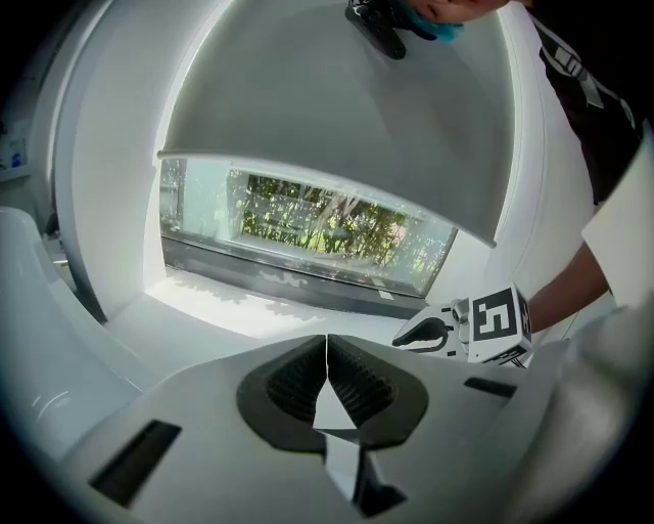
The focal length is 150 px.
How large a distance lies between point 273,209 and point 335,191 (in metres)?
0.199

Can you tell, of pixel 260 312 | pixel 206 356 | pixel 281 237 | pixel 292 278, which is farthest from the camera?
pixel 281 237

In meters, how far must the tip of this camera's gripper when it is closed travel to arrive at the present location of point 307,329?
0.248

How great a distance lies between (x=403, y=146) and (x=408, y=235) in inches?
12.31

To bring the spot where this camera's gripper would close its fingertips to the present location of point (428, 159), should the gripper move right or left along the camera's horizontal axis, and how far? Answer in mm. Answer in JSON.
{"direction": "right", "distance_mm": 154}

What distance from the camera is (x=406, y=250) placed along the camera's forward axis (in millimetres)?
473

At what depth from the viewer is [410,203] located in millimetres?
227

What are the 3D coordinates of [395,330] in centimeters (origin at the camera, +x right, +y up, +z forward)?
(18.6, -19.1, 38.2)

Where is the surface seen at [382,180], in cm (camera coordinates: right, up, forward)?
(8.4, 12.3, 21.5)

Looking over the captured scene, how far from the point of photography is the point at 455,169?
20.0 cm

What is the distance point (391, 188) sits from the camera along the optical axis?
0.220m

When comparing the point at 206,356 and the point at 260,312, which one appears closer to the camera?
the point at 206,356

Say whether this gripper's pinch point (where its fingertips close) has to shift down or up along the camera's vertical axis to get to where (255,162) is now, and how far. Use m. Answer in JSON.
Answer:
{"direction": "up", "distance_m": 0.203}

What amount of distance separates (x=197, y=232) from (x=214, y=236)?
8.2 cm

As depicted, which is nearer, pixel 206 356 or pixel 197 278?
pixel 206 356

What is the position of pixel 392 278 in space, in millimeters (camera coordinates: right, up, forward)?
(224, -64, 509)

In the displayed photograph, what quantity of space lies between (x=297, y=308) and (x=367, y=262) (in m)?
0.262

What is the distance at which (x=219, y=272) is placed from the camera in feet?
1.193

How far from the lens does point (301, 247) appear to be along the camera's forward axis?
491 mm

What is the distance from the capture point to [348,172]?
0.210m

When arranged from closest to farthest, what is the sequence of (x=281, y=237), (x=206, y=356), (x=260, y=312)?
(x=206, y=356)
(x=260, y=312)
(x=281, y=237)

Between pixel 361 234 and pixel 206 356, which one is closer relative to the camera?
pixel 206 356

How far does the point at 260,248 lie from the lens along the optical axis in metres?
0.493

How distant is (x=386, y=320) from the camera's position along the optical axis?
40.9 cm

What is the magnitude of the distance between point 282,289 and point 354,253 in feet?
0.801

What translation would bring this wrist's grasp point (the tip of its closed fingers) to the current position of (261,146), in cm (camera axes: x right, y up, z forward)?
(-10.8, 22.3, 7.9)

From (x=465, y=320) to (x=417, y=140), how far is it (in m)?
0.278
